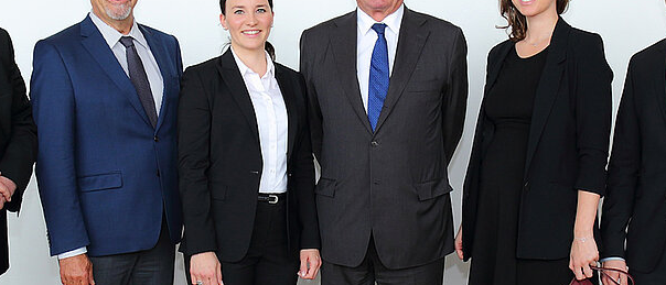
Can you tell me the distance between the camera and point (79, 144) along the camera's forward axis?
8.79 ft

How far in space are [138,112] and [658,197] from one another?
1761mm

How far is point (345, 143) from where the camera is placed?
283 centimetres

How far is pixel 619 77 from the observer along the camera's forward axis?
3936 mm

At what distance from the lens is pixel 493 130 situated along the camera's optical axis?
112 inches

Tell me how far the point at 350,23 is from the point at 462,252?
99 cm

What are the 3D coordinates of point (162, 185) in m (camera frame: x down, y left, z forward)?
(0.15, 0.61, 2.76)

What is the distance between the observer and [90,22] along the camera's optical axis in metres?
2.77

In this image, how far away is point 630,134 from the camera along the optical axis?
2.68 meters

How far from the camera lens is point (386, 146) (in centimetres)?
279

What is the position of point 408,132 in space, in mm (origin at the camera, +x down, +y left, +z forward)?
(-36, -269, 2804)

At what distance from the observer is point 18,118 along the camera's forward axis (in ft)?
8.64

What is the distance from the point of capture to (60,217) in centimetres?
259

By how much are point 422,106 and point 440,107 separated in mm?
117

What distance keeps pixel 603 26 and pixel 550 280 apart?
170 cm

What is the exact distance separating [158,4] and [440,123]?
67.4 inches

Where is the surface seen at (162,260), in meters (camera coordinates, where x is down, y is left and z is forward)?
(0.44, 0.63, 2.87)

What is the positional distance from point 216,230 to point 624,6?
7.93 ft
